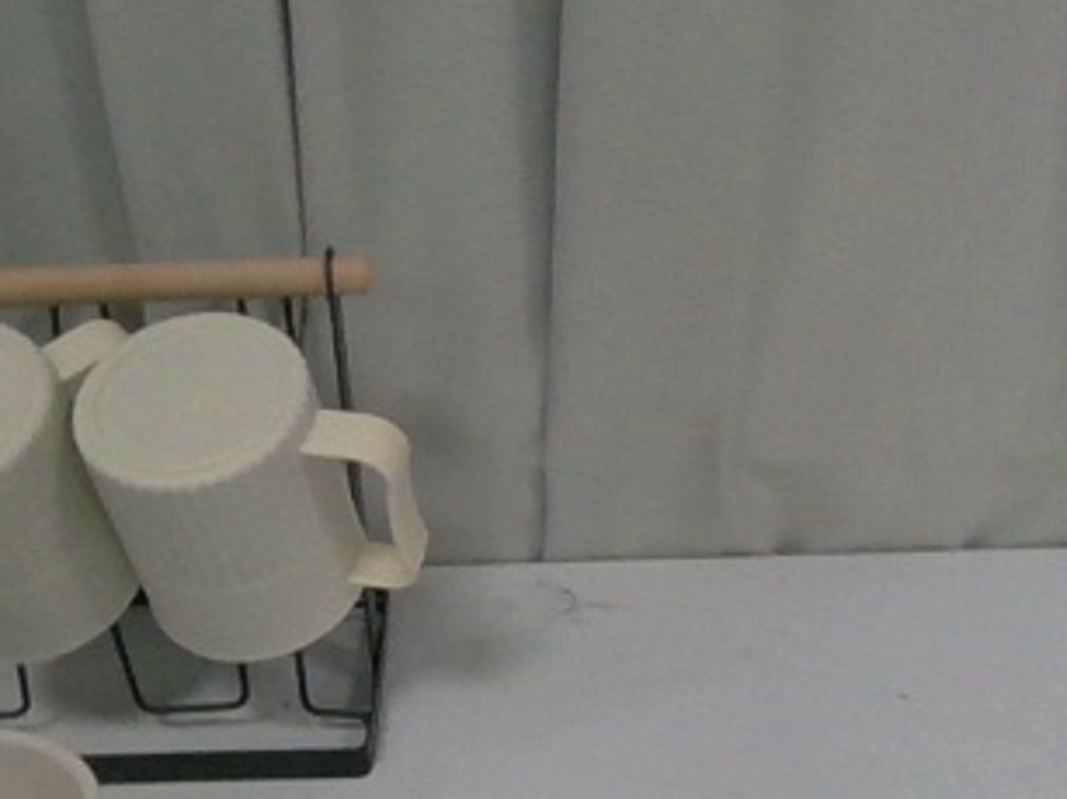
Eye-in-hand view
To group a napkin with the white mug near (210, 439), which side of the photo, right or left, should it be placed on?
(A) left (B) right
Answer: A
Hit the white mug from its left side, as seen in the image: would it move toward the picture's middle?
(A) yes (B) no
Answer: A
